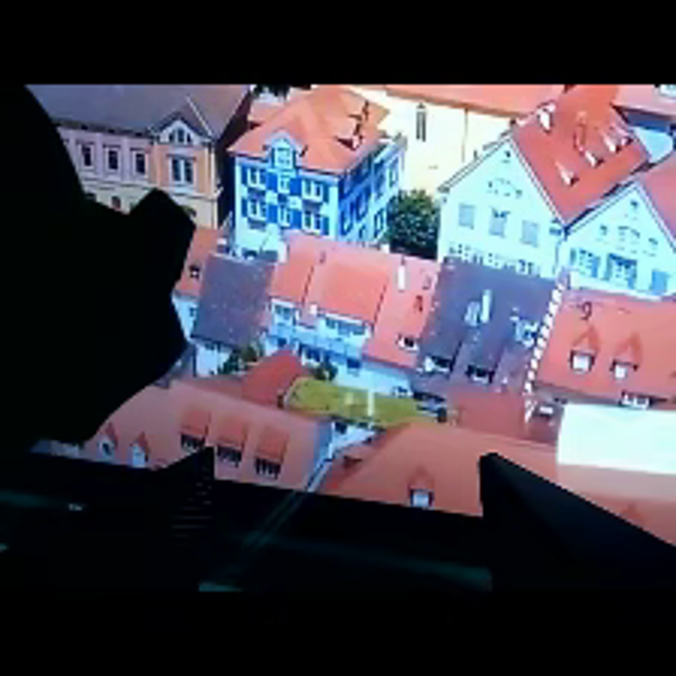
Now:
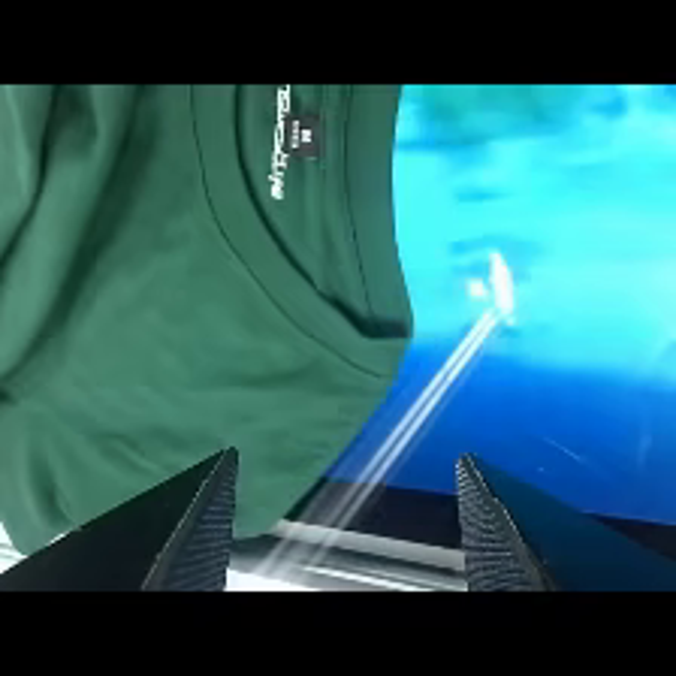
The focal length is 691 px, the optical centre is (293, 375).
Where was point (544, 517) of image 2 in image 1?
on the gripper
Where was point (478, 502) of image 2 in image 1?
on the gripper
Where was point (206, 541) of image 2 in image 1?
on the gripper
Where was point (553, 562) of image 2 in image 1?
on the gripper
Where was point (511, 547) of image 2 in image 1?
on the gripper
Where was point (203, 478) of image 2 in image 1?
on the gripper
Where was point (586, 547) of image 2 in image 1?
on the gripper
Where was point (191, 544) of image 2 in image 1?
on the gripper
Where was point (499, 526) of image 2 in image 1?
on the gripper
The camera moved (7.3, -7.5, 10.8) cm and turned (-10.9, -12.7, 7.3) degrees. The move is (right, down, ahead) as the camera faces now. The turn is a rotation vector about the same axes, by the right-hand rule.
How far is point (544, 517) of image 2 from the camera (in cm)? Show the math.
Match in image 1: it moves with the camera, so can't triangulate
Estimated depth: about 13.1 cm
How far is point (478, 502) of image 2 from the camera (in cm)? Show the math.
Match in image 1: it moves with the camera, so can't triangulate
Estimated depth: about 15.8 cm
